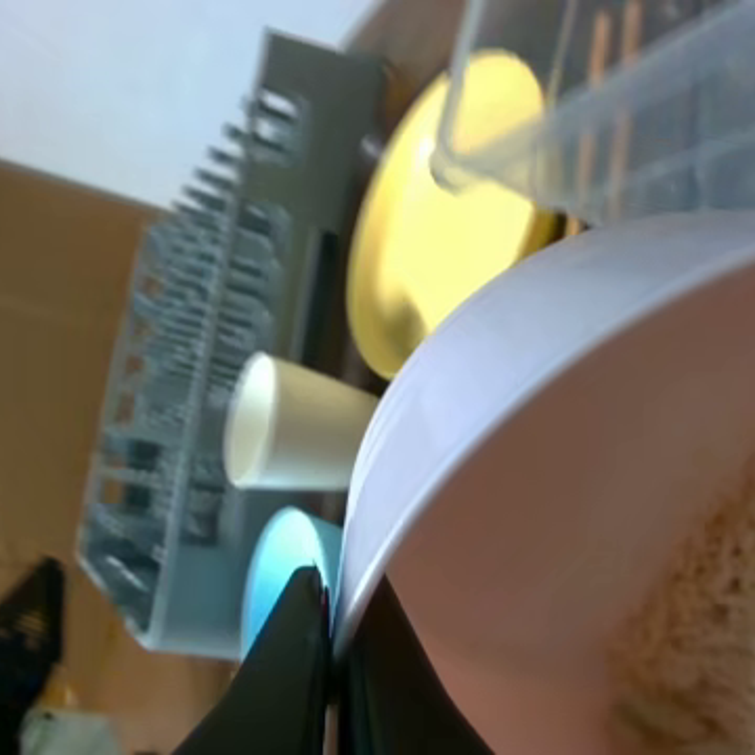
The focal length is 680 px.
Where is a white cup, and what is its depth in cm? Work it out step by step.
Position in the image: (300, 416)
Edges: (272, 490), (314, 371)
Size in pixels = sqrt((314 - 272)**2 + (490 - 371)**2) = 126 px
Actual size ~ 7.1 cm
Distance = focal length * actual size / size in pixels = 680 * 7.1 / 126 = 38.3 cm
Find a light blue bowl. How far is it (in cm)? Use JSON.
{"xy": [300, 537], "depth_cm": 39.9}
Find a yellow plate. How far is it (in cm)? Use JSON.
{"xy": [441, 238], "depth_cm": 40.1}
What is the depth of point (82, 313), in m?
1.084
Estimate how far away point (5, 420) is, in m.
1.024
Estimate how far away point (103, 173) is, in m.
1.053
